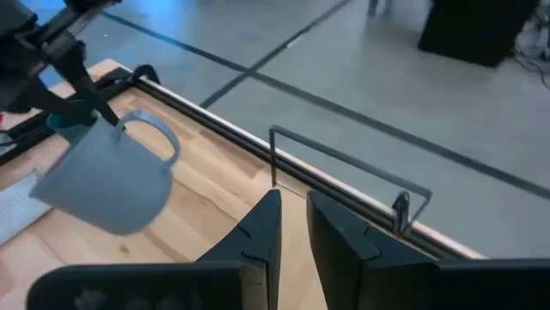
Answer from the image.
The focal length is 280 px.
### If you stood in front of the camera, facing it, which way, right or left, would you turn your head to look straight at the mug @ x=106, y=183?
Right.

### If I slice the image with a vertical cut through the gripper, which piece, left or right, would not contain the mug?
Right.

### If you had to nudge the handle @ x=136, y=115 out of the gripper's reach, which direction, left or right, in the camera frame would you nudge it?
Left.

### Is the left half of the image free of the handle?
No.

